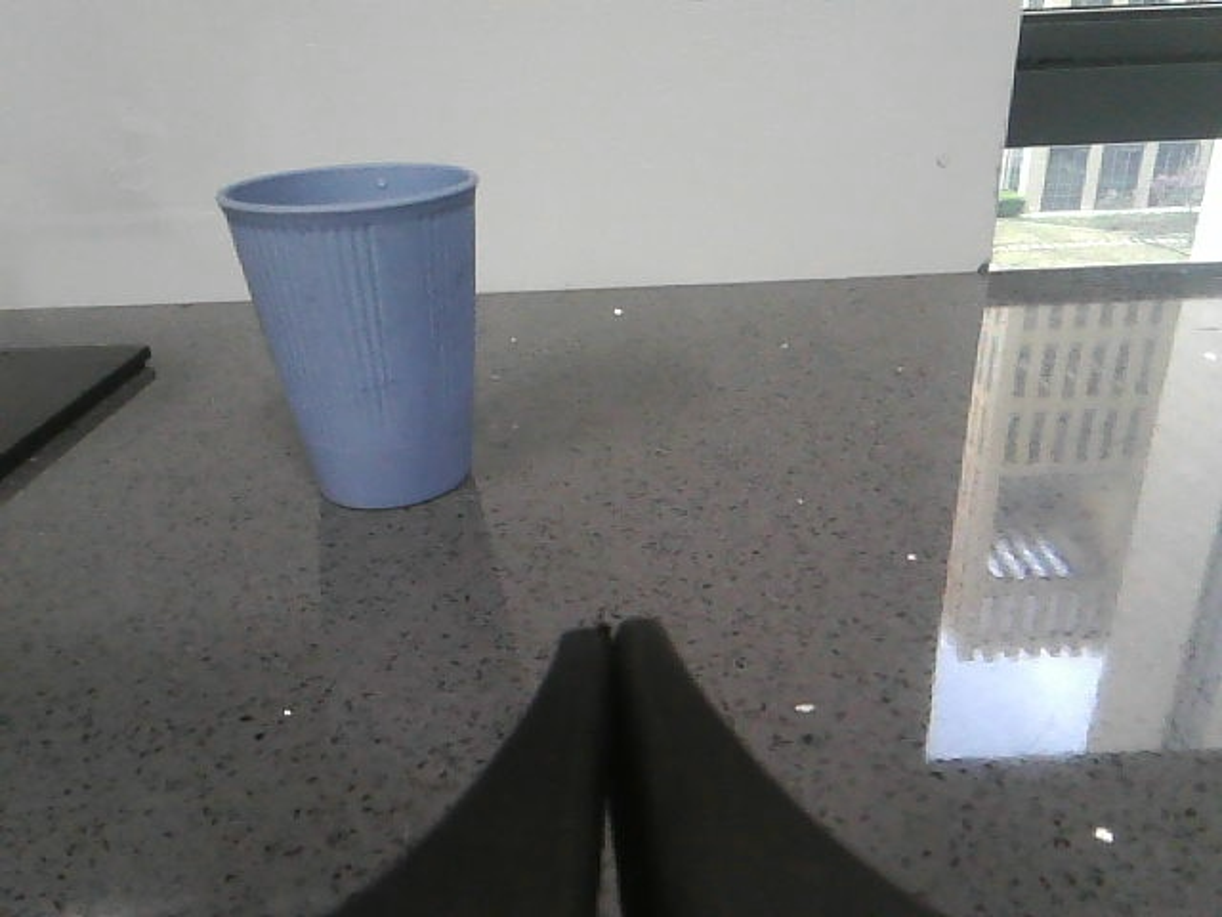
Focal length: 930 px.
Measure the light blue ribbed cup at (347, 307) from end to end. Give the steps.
Actual size: about 12.2 cm
Endpoints: (347, 167), (347, 505)
Size in the image = 505 - 167 = 338 px
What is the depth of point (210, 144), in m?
0.535
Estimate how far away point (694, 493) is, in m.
0.331
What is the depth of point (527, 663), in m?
0.249
